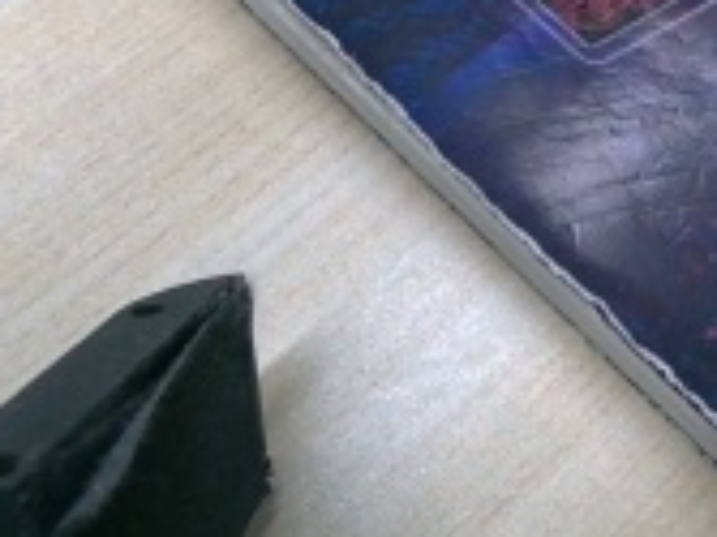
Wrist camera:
Looking through the camera, the spot at (684, 251) is about 100 mm away.
The photo places the spot at (667, 10) at a depth of 112 mm.
The spot at (684, 466) appears at a camera distance of 98 mm.
Measured point to point, the spot at (379, 204) and the spot at (311, 436) are 29 mm apart.
Between the spot at (577, 88) and the spot at (667, 10), the distance is 17 mm.
